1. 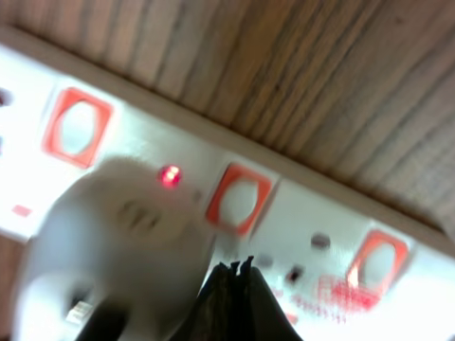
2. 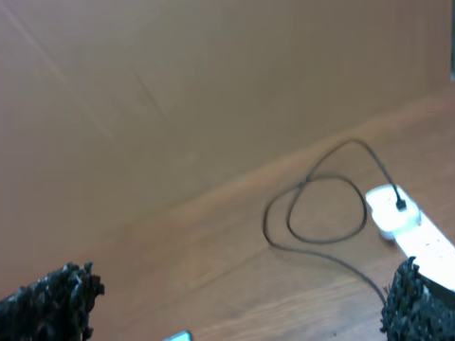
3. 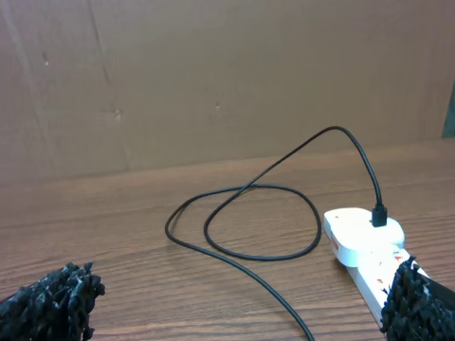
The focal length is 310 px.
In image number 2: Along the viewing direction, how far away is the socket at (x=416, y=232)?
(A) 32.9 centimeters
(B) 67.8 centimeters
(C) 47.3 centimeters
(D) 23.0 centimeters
C
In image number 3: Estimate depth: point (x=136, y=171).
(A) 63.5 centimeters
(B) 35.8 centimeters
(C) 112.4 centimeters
A
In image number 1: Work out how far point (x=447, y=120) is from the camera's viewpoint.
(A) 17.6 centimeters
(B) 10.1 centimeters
B
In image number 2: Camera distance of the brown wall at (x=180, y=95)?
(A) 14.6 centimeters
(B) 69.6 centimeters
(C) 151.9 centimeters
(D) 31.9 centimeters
B
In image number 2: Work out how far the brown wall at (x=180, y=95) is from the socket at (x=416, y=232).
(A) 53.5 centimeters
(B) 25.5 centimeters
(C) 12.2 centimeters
A
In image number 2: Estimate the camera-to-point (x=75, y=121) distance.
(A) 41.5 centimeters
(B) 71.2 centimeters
B
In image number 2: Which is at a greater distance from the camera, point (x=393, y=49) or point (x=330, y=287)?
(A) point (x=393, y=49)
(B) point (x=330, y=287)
A
